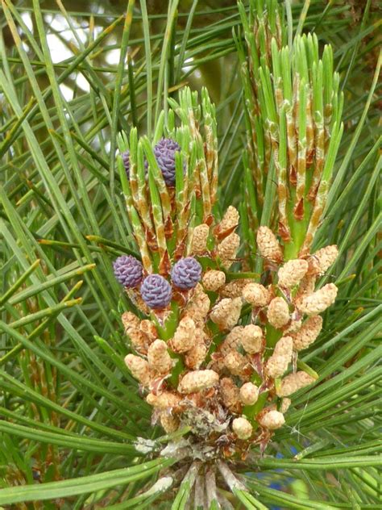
Distance (the cluster of pollen cones located at (x=231, y=349), the cream-colored pollen cone located at (x=197, y=381)) (cm) = 4
the cluster of pollen cones located at (x=231, y=349) width, estimated (cm) = 7
depth to the purple cone located at (x=167, y=158) (cm) = 36
